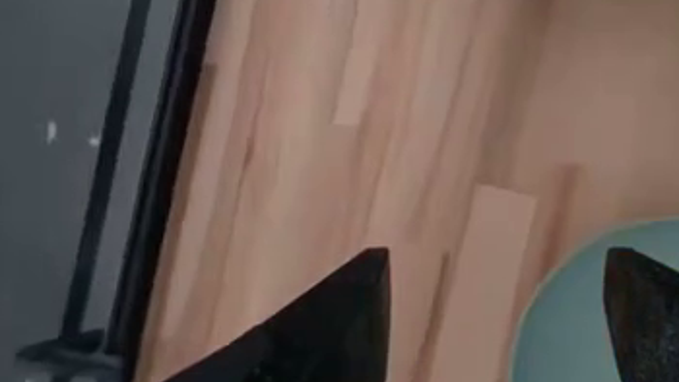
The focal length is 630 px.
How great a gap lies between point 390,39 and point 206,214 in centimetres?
20.4

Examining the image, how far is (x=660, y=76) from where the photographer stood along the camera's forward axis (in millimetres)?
356

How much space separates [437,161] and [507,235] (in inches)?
2.77

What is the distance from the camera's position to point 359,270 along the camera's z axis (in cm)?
9.5

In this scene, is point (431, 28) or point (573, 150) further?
point (431, 28)

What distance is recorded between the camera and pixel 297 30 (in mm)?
491

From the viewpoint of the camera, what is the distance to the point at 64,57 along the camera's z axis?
1.955 metres

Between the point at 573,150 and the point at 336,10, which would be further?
the point at 336,10

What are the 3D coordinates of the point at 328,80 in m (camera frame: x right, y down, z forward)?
(-0.006, -0.083, 0.476)

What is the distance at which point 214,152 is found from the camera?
52.6 centimetres

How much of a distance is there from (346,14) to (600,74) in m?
0.194

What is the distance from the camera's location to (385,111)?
0.451 metres

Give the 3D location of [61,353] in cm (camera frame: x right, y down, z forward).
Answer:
(-22.0, 13.1, 55.5)

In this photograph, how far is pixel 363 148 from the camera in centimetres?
45.9

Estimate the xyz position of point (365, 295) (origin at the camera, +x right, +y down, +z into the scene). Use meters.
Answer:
(0.004, 0.014, 0.085)

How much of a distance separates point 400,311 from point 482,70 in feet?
0.575

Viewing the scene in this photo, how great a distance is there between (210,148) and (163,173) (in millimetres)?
44

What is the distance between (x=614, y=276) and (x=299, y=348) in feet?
0.176

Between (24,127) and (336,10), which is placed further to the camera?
(24,127)

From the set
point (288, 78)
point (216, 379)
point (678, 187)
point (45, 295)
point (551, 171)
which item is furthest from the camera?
point (45, 295)

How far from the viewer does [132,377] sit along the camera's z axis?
1.811 ft

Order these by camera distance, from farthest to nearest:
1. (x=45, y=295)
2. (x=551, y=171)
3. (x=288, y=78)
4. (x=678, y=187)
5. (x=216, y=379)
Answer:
(x=45, y=295), (x=288, y=78), (x=551, y=171), (x=678, y=187), (x=216, y=379)

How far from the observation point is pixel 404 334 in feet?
1.432
